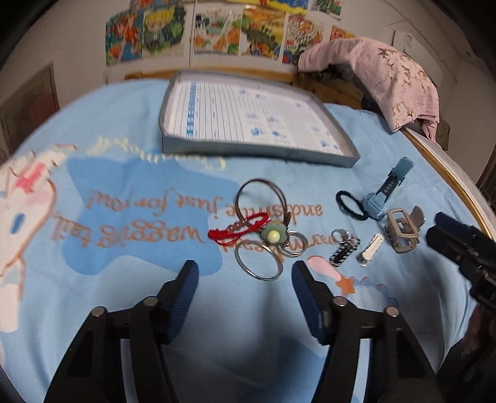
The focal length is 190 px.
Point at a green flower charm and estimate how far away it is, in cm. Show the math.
Pixel: (274, 232)
Endpoints: (261, 232), (286, 232)
Apparent size = 286 − 261 = 25 px
Physical size ≈ 2.4 cm
Distance = focal length × physical size / apparent size = 190 × 2.4 / 25 = 18.2 cm
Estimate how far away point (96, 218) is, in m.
0.141
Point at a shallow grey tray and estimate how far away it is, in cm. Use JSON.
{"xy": [173, 144], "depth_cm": 22.1}
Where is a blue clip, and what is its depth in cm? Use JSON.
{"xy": [372, 203], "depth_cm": 22.8}
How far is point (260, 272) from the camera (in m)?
0.151
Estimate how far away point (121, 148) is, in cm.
19.5
